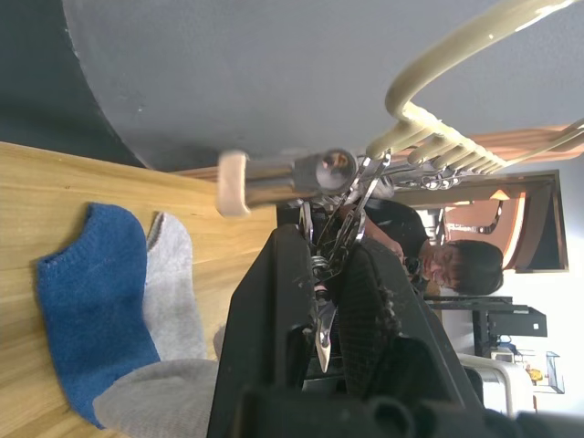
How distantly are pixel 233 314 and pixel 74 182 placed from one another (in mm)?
276

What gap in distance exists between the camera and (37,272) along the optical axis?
0.258 m

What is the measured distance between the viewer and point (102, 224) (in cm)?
30.0

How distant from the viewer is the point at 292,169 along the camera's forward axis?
0.275 ft

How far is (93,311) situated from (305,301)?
0.283m

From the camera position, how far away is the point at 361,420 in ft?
0.172

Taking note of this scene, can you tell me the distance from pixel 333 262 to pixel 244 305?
2.8 cm

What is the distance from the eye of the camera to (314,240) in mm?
90

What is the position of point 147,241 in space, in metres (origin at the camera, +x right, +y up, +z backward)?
(-0.144, -0.020, -0.348)

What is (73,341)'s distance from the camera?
269 millimetres

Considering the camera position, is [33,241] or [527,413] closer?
[527,413]

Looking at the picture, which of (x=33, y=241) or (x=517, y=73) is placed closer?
(x=33, y=241)

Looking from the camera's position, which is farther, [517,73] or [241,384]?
[517,73]

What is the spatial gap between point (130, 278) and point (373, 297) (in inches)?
12.07

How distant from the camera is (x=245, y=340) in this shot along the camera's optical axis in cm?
6.3

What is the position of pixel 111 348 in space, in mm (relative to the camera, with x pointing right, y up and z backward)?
(-151, -105, -293)

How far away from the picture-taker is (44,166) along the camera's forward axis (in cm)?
25.8
